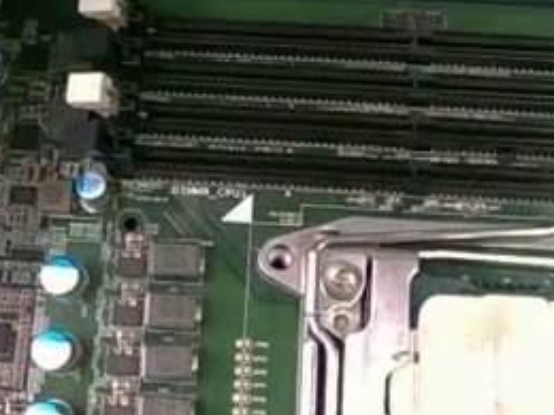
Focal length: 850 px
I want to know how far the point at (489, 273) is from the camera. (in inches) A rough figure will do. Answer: About 7 inches from the camera.
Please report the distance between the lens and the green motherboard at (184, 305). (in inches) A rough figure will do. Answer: The camera is 7 inches from the green motherboard at (184, 305).
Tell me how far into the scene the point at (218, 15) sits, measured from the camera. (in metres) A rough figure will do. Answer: It's about 0.19 metres away.
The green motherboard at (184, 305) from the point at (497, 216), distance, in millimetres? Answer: Around 70 millimetres.
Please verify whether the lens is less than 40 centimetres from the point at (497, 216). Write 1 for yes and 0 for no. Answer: 1
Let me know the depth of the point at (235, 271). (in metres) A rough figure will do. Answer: That's 0.18 metres.
